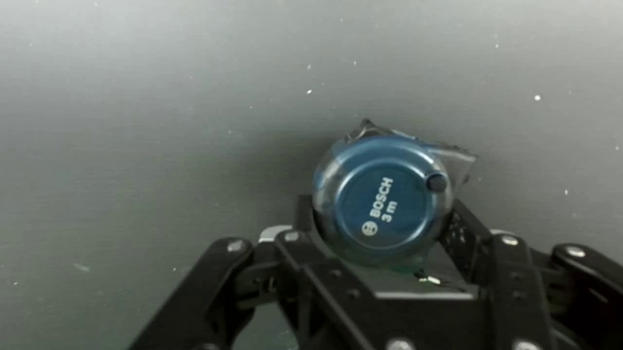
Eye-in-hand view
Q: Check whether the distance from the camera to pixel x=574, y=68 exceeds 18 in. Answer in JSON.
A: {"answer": false}
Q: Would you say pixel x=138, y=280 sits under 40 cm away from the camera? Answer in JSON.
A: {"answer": true}
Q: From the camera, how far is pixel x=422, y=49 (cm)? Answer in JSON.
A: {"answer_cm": 18.6}
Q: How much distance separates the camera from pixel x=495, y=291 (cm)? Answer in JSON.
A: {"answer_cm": 9.1}
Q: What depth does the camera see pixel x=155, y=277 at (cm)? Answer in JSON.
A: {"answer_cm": 24.0}
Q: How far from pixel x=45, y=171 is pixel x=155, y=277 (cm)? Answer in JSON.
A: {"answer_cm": 9.4}
